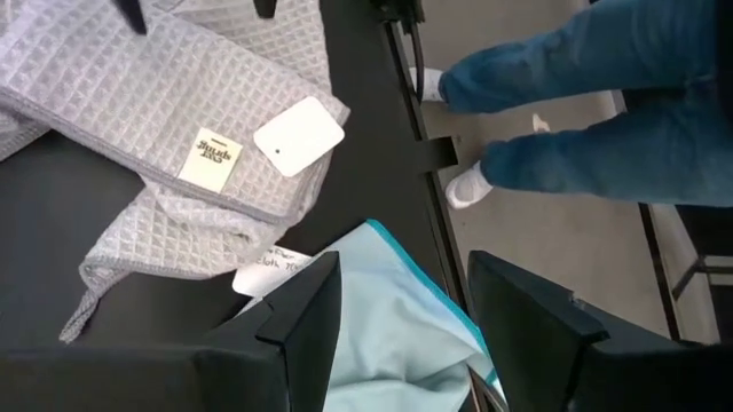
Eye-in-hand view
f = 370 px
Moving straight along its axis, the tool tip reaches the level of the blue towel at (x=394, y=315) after 104 millimetres.
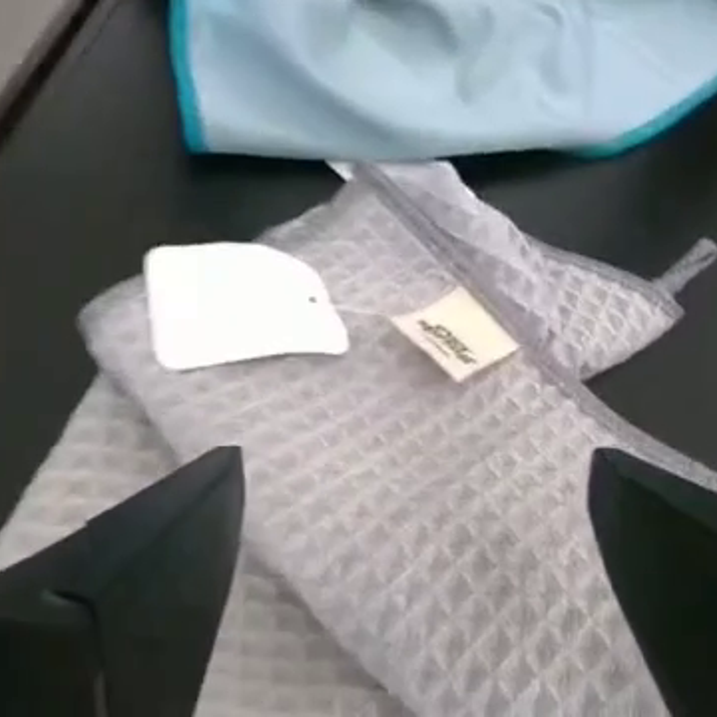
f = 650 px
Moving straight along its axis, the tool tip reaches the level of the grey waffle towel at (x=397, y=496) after 33 millimetres.
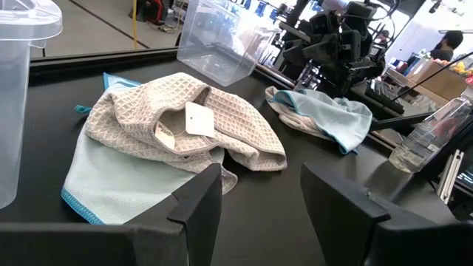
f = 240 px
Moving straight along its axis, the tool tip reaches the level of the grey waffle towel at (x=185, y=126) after 145 millimetres.
